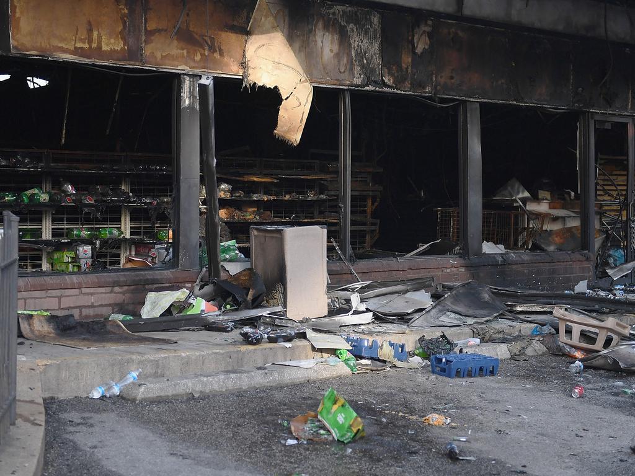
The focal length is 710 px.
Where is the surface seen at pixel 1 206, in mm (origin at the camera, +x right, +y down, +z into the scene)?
(-4501, -455, 10180)

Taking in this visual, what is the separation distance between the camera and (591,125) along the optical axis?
1206 centimetres

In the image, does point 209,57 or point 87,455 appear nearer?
point 87,455

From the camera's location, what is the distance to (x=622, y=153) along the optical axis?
14.4 metres

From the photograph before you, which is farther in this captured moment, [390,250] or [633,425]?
[390,250]

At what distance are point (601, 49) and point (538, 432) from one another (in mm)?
8736

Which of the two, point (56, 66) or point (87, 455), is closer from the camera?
point (87, 455)

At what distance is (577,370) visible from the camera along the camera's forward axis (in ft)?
24.4

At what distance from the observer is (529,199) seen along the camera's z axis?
12859 millimetres

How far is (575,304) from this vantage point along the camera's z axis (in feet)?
32.2

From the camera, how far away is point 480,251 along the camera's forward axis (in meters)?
10.9

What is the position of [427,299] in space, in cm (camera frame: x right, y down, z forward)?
(140, 78, 908)

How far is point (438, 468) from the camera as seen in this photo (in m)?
4.48

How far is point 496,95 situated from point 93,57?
6.08 m

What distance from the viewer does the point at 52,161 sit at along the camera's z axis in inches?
436

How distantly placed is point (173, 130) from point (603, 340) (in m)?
5.42

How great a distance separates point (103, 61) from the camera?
7.78m

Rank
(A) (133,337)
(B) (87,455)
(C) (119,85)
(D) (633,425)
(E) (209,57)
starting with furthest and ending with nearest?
(C) (119,85) → (E) (209,57) → (A) (133,337) → (D) (633,425) → (B) (87,455)

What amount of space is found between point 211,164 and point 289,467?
4828mm

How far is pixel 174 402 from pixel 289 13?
5359 millimetres

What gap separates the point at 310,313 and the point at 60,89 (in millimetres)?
6601

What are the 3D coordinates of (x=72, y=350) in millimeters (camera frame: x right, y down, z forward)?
(-2086, 957, 6078)

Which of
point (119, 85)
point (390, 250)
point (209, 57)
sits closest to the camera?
point (209, 57)
